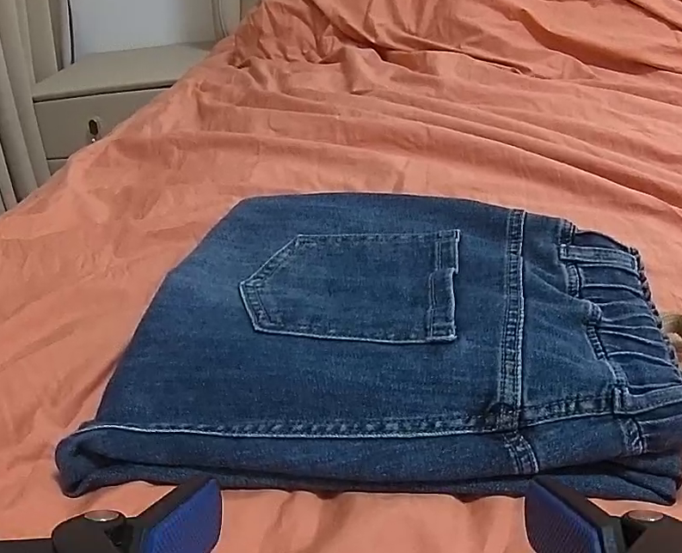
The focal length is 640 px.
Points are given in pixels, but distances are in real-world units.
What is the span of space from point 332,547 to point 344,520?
1.8 centimetres

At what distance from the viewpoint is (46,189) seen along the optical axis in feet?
1.97

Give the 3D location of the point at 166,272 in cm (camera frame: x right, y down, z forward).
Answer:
(-12.9, -0.4, 45.9)

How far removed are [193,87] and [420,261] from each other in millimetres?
581

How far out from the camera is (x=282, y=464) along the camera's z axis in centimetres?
29.5

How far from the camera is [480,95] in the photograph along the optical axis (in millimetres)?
792

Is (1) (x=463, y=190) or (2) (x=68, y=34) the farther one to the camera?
(2) (x=68, y=34)

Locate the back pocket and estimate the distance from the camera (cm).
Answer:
(361, 292), 39.5 cm

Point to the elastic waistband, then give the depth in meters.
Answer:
[623,326], 0.355 meters

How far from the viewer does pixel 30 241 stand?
19.62 inches

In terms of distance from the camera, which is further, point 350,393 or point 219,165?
point 219,165

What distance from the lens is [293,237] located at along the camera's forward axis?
449 millimetres

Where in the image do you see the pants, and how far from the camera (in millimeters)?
(378, 352), 338 millimeters

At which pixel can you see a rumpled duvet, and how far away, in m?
(525, 9), 0.949 m

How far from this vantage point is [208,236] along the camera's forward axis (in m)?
0.46

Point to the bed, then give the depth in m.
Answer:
(671, 189), 0.553 m

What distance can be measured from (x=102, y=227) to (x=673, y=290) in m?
0.47

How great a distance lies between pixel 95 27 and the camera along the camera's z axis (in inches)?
63.09

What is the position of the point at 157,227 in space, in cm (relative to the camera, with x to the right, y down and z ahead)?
(-15.2, -4.2, 51.6)

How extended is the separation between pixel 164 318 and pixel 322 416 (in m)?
0.13

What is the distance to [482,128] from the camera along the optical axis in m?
0.66

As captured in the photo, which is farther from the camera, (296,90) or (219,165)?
(296,90)
